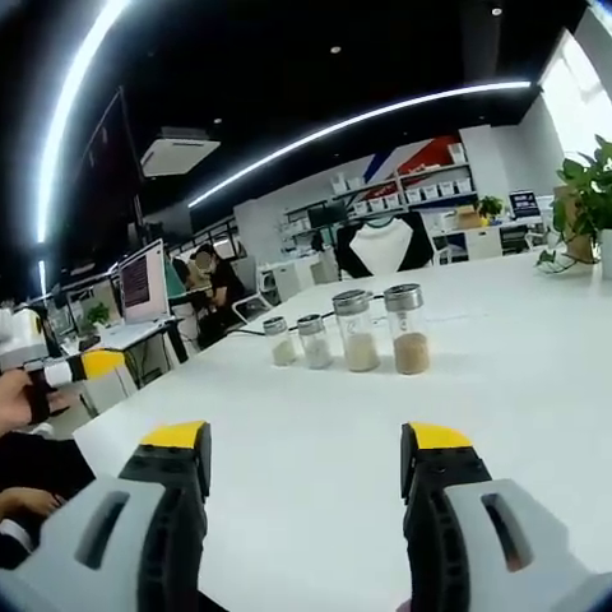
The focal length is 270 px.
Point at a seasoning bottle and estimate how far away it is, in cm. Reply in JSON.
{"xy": [352, 311], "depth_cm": 38.8}
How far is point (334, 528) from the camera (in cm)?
16.2
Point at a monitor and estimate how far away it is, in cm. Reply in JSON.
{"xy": [143, 281], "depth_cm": 78.5}
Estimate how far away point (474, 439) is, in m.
0.203
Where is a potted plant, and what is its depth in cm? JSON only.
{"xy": [491, 204], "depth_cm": 232.1}
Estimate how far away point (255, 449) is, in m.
0.292
